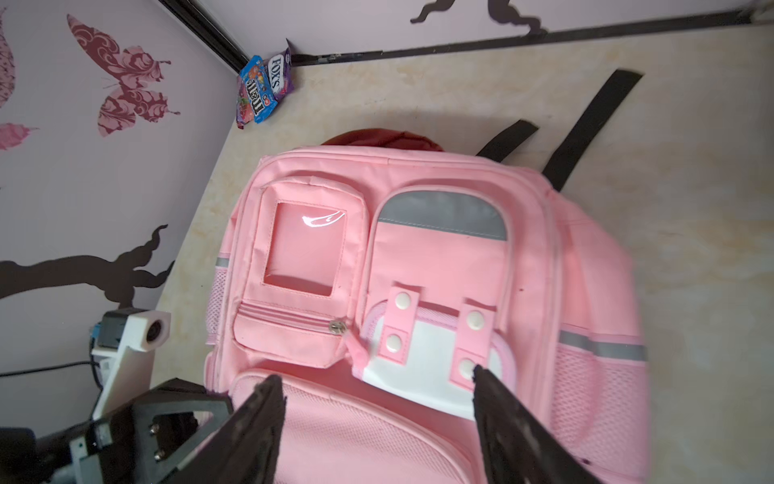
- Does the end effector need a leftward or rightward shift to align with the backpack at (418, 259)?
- The backpack at (418, 259)? right.
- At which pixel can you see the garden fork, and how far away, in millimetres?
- I don't see any garden fork in this image.
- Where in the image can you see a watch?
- I can't spot any watch.
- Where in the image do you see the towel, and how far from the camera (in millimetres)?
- The camera can't see the towel from here.
